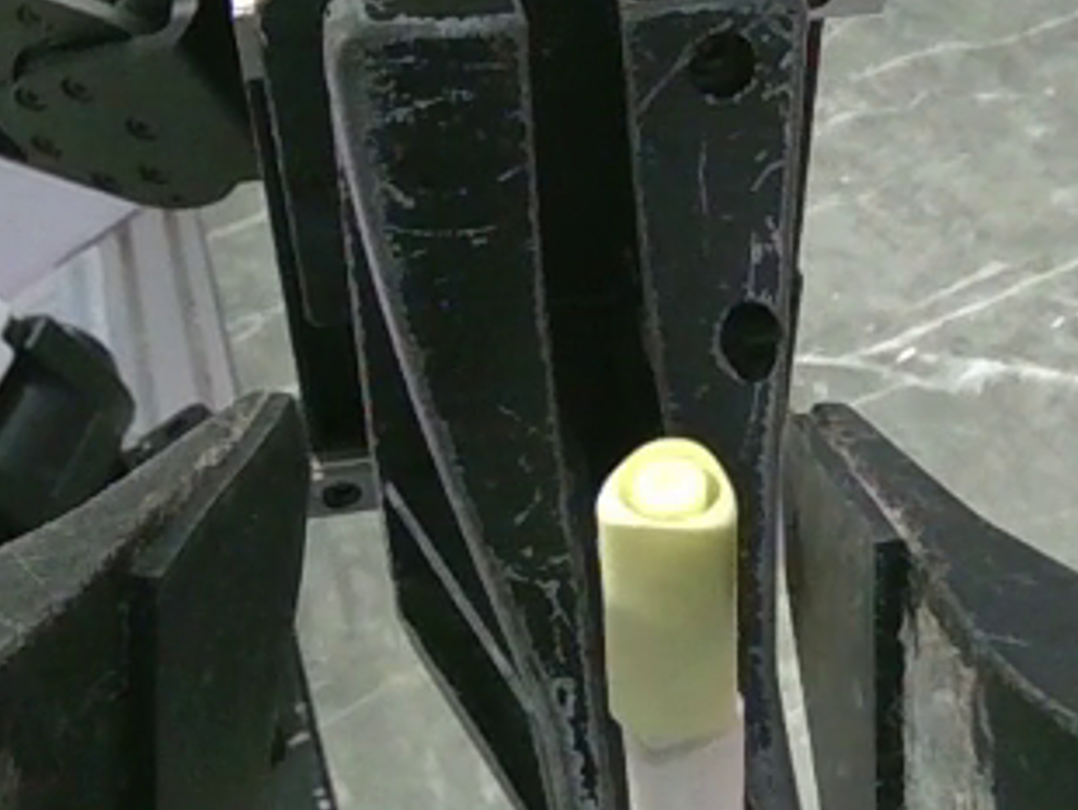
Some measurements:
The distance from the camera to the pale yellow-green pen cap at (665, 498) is 0.137 m.
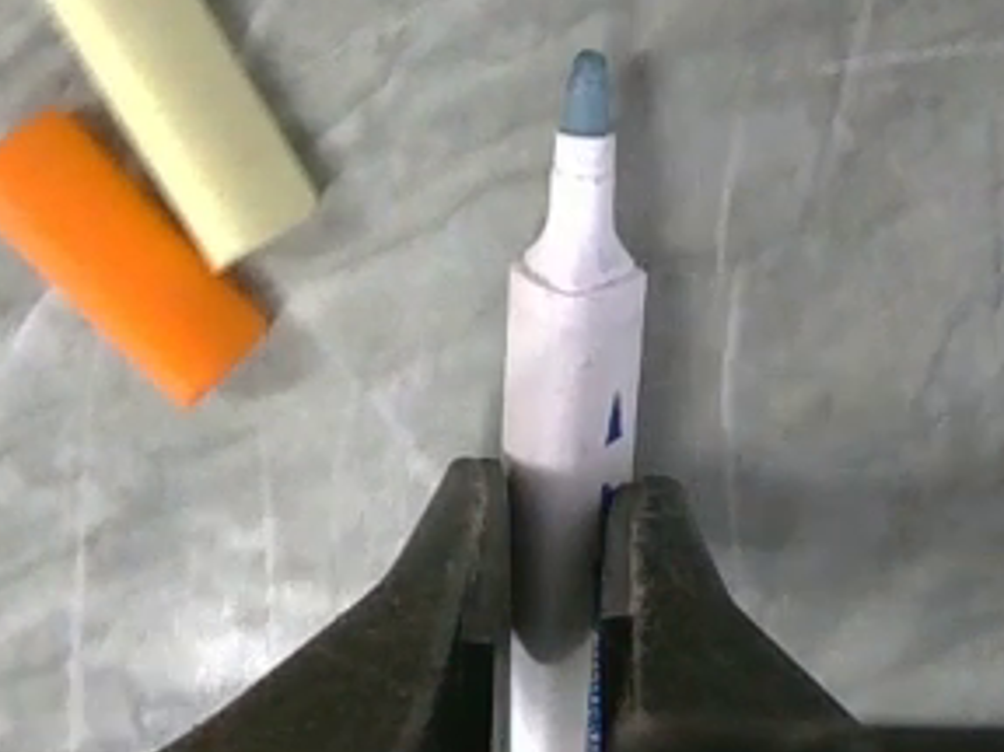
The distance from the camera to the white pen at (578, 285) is 0.142 m.
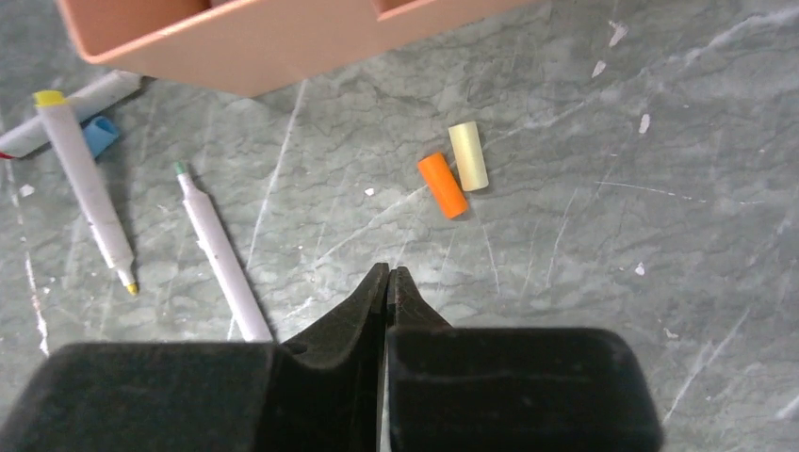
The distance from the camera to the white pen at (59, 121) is 0.196 m.
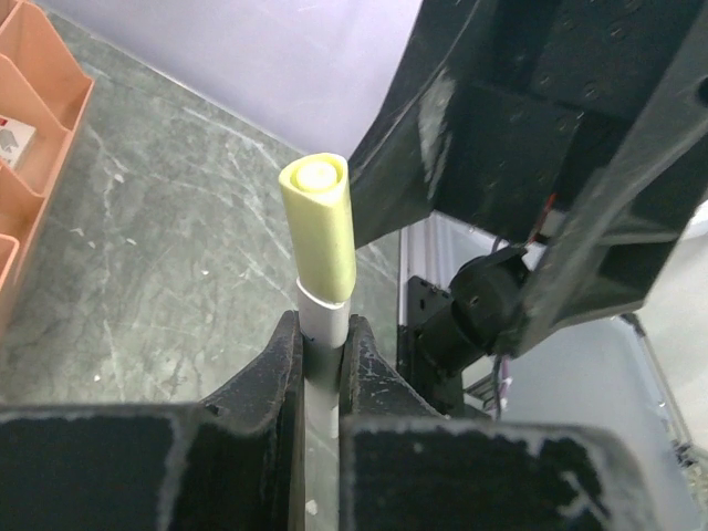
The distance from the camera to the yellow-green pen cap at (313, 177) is 0.080 m.
